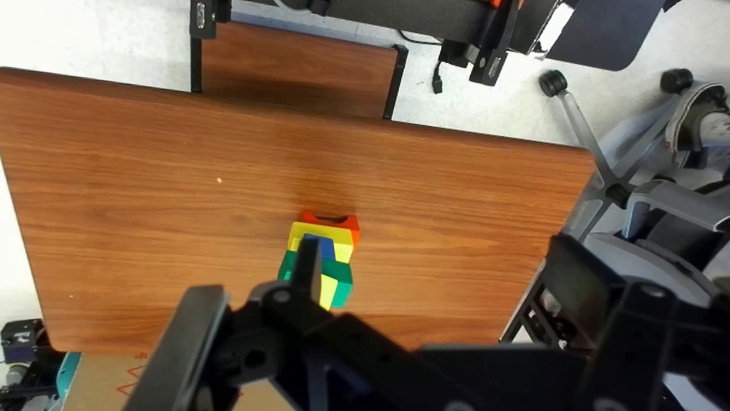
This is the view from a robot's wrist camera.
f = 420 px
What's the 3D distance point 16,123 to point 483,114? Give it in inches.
roughly 39.9 in

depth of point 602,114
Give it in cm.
roughly 117.0 cm

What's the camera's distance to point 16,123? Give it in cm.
roughly 35.3 cm

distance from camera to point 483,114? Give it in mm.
roughly 1139 mm

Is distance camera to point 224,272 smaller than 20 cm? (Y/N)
N

